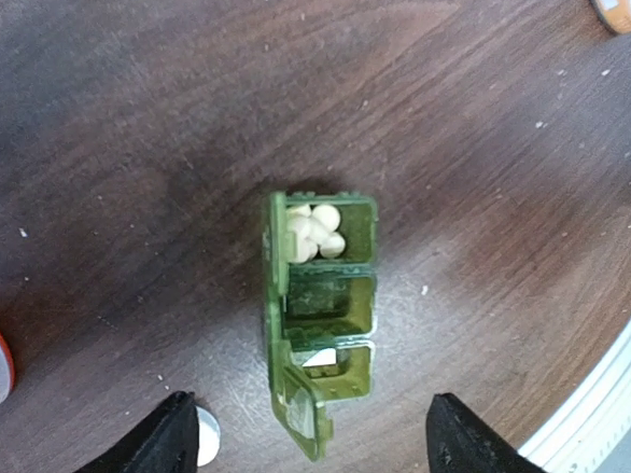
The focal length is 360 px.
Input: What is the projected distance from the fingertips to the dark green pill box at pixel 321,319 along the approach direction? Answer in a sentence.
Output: Looking down the gripper's axis, the fingertips are behind the dark green pill box at pixel 321,319 by 6.3 centimeters.
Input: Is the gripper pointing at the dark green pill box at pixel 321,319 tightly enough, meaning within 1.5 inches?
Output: Yes.
